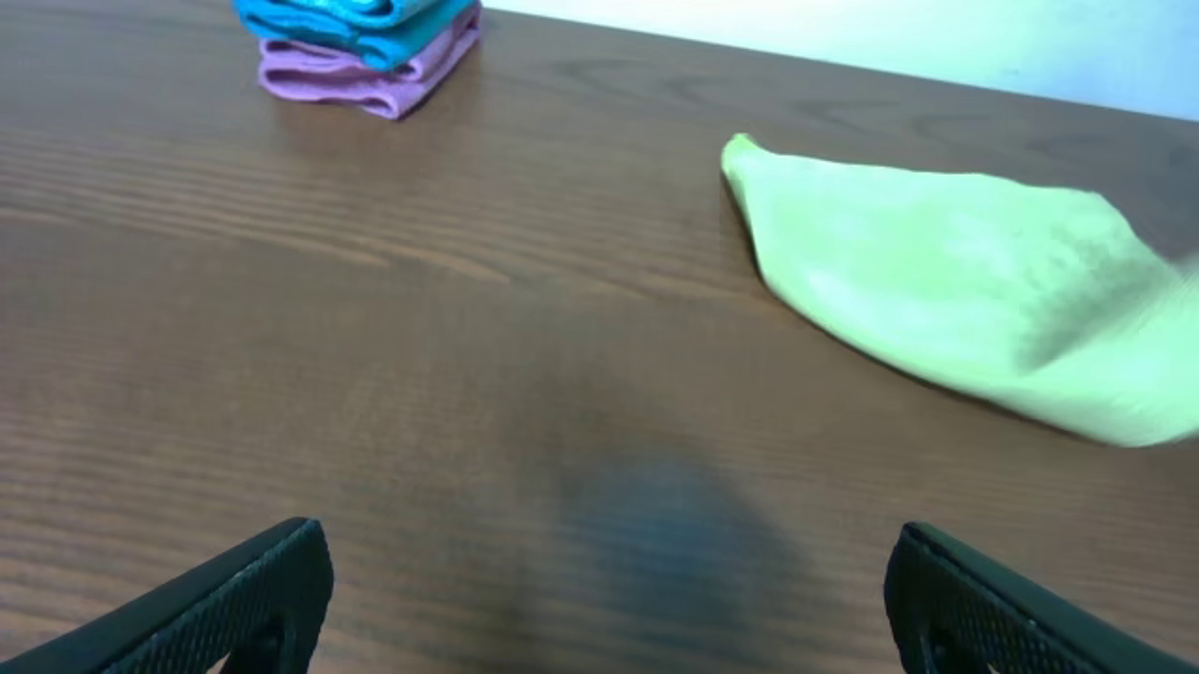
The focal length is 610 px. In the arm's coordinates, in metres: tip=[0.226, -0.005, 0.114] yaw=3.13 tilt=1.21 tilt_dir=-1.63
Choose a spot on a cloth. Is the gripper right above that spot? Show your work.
Cloth: at (984, 278)
Going straight down, the gripper lands: below the picture
Error right in the picture: about 0.238 m
Error up in the picture: about 0.228 m
Picture right, in the arm's axes = (cos(yaw), sin(yaw)) = (cos(3.13), sin(3.13)) = (-1.000, 0.012)
Picture up, in the arm's axes = (-sin(yaw), cos(yaw)) = (-0.012, -1.000)
Move = error right * picture right + error up * picture up = 0.238 * (-1.000, 0.012) + 0.228 * (-0.012, -1.000) = (-0.241, -0.225) m
Target = tip + move = (0.226, -0.005) + (-0.241, -0.225) = (-0.015, -0.230) m
Length of the move = sqrt((-0.241)^2 + (-0.225)^2) = 0.330 m
Lined up (within 0.02 m)? 0.330 >= 0.02, so no
